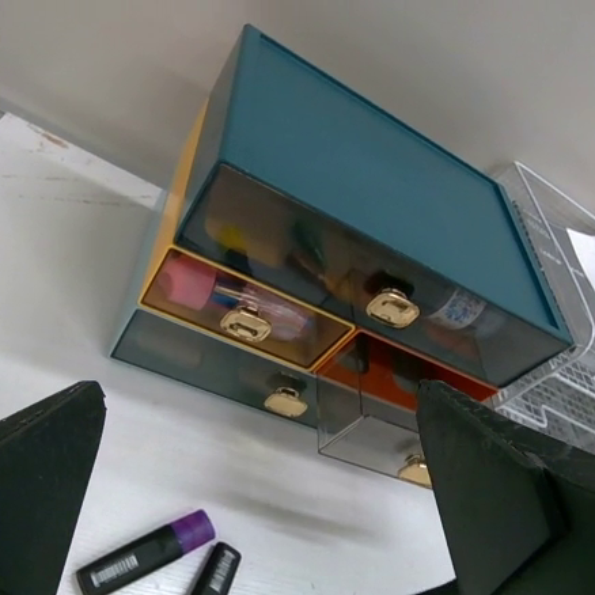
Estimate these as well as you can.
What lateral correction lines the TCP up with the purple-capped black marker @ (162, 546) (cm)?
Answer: The off-center distance of the purple-capped black marker @ (162, 546) from the gripper centerline is 7.9cm to the left.
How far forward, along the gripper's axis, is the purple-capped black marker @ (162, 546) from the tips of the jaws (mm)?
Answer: In the gripper's forward direction, the gap from the tips to the purple-capped black marker @ (162, 546) measures 43mm.
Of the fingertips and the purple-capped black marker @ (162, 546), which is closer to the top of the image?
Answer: The fingertips are nearer the top of the image than the purple-capped black marker @ (162, 546).
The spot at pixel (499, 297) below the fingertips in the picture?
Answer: No.
